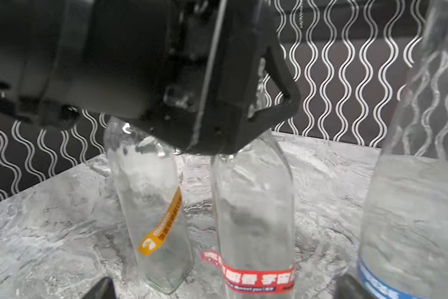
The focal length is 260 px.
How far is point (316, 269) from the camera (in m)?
0.331
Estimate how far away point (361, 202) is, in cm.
43.5
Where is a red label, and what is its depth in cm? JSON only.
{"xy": [255, 278], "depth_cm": 18.3}
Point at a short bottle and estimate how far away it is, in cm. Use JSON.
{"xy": [152, 205], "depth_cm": 27.9}
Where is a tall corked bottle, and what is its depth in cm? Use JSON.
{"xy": [435, 175], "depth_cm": 16.9}
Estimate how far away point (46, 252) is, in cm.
40.1
